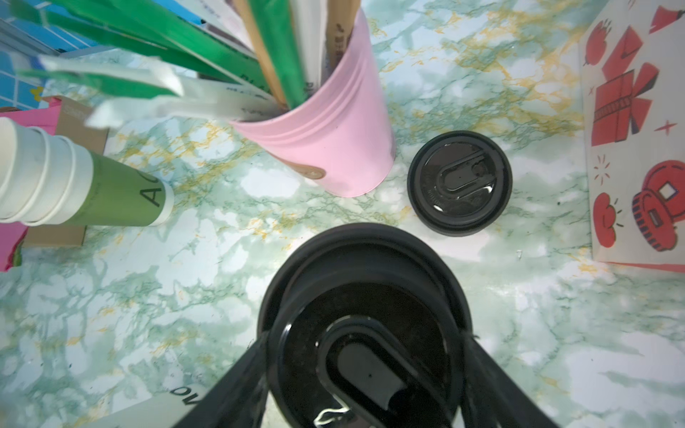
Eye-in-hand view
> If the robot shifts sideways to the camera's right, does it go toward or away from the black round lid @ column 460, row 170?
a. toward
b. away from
a
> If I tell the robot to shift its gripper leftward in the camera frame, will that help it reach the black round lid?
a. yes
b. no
b
